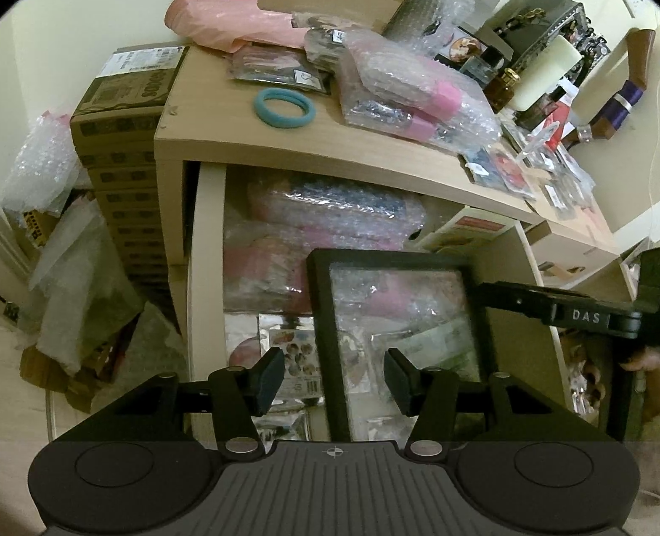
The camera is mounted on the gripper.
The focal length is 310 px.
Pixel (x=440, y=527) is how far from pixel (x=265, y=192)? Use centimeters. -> Around 24.0 cm.
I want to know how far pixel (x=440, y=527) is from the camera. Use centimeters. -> Close to 3.5 cm.
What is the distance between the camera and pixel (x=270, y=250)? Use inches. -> 9.6 in or so.
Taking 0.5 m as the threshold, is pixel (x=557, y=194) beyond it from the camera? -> No.
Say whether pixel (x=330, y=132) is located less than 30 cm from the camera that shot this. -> Yes.
